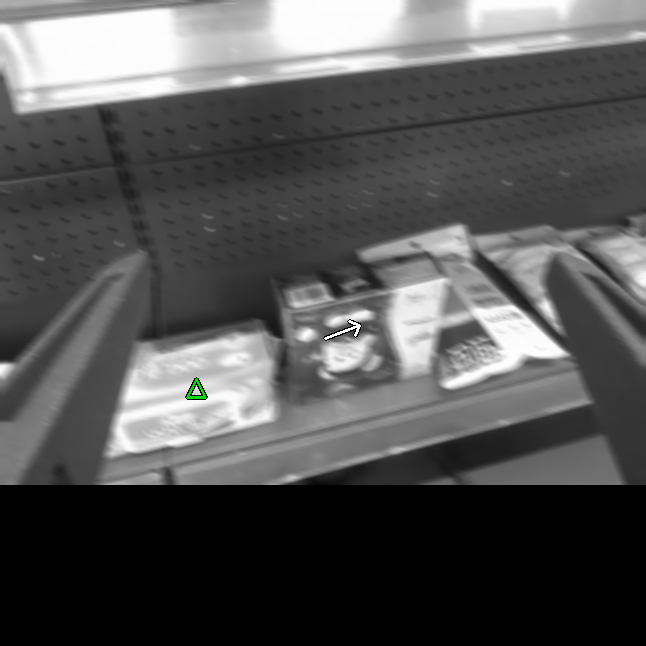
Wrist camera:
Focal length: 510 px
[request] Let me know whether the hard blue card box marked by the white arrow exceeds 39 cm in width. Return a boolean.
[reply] false
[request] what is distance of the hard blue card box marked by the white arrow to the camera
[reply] approx. 49.2 cm
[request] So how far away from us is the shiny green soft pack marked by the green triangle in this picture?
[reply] approx. 45.9 cm
